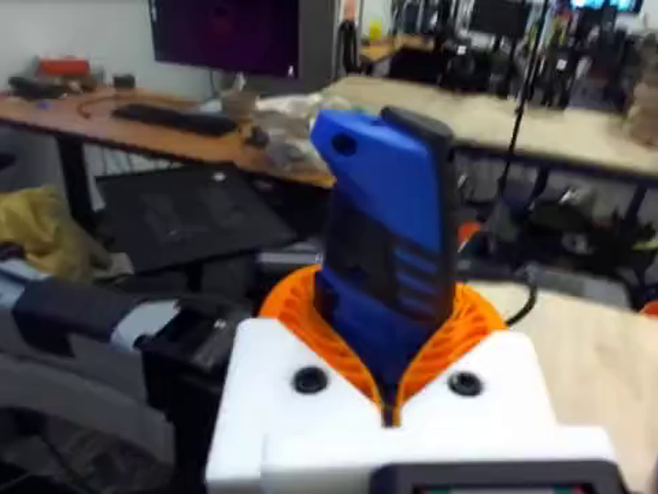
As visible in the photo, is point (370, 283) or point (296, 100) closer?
point (370, 283)

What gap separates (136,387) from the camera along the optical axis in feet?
1.254

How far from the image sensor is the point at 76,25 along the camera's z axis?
77.43 inches

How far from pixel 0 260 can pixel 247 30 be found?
144.9 centimetres

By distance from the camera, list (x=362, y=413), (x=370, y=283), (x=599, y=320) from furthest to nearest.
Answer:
(x=599, y=320) > (x=370, y=283) > (x=362, y=413)

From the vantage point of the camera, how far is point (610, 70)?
4.798m

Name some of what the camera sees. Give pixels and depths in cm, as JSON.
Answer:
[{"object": "screwdriver", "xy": [384, 275], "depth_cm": 15.4}]

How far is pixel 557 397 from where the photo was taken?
0.640 metres

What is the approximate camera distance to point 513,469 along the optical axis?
0.329 ft

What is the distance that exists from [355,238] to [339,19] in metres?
3.120

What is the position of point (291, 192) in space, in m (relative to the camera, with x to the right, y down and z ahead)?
(-0.098, -0.144, 1.346)

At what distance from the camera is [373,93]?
2.342m

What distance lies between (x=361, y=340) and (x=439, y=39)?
364.1 cm

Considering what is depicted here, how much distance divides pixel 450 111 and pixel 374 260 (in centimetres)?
217.9

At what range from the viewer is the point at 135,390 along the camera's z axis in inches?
15.11

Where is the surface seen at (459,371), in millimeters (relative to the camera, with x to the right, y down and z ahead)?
(37, 35, 138)

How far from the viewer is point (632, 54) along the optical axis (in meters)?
4.632

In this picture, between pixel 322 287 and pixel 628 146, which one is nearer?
pixel 322 287
